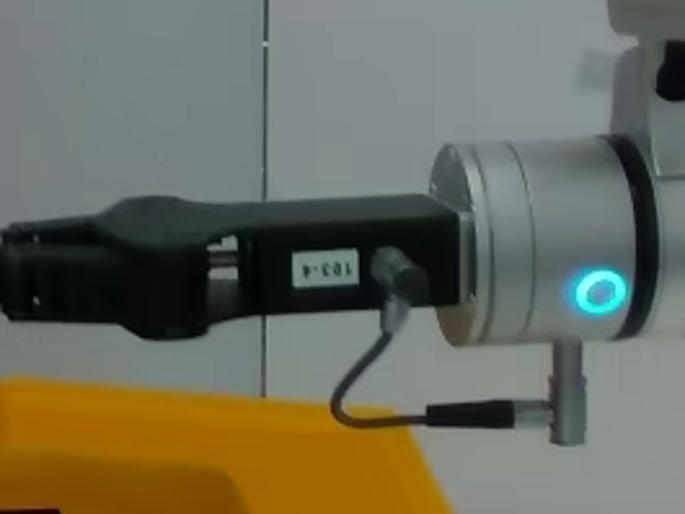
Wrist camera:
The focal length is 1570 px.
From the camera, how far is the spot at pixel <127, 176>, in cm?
78.9 cm
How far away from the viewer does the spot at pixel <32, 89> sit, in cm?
71.3 cm
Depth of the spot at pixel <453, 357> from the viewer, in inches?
35.1 in
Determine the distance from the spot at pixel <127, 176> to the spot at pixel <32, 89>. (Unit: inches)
3.6 in
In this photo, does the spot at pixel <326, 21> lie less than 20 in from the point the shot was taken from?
nope
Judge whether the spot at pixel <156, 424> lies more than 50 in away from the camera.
nope
